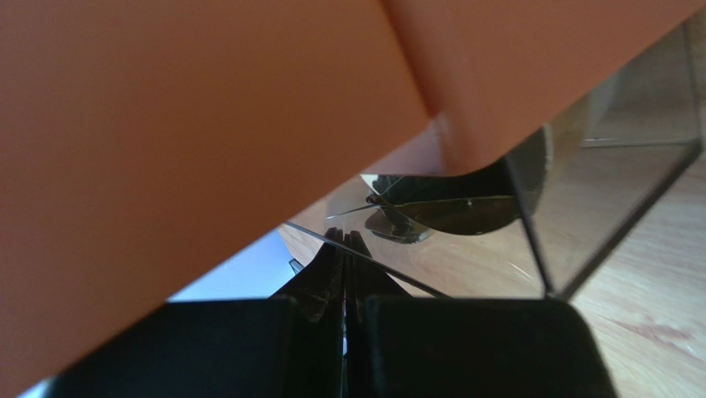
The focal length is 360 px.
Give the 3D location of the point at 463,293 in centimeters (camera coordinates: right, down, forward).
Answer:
(7.2, 6.1, 22.4)

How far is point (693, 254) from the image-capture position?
0.329 ft

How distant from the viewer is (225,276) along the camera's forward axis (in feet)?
2.29

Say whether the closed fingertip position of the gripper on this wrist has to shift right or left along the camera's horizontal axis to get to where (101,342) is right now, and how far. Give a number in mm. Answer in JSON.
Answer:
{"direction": "left", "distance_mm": 22}

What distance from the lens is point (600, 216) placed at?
118mm

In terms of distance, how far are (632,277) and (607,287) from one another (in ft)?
0.04

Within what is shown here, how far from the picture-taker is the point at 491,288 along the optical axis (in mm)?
193

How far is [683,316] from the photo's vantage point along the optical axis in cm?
11.3

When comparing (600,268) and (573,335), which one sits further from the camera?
(600,268)

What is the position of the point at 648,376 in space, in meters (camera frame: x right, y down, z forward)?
(0.115, 0.069, 0.136)

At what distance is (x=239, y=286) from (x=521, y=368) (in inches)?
29.35

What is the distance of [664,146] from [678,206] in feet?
0.06

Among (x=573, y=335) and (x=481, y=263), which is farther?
(x=481, y=263)

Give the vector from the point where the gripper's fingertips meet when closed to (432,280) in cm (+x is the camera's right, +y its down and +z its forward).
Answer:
(5.9, 4.1, 10.1)

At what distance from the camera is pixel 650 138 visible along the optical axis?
0.309 feet

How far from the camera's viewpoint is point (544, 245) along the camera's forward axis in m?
0.14

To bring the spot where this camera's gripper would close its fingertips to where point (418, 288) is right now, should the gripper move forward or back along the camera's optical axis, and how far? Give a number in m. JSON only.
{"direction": "forward", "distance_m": 0.125}

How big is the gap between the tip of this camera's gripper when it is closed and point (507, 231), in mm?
73

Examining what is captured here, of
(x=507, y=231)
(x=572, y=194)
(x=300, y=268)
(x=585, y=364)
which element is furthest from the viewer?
(x=300, y=268)

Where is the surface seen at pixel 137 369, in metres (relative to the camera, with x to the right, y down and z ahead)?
(-0.018, 0.015, 0.030)

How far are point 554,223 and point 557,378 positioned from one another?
0.399 ft

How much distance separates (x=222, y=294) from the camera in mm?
705

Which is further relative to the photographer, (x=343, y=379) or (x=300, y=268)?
(x=300, y=268)

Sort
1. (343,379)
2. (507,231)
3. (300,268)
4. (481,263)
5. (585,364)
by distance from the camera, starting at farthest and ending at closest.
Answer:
(300,268), (481,263), (507,231), (343,379), (585,364)

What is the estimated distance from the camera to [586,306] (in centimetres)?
14.4

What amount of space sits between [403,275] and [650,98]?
0.21m
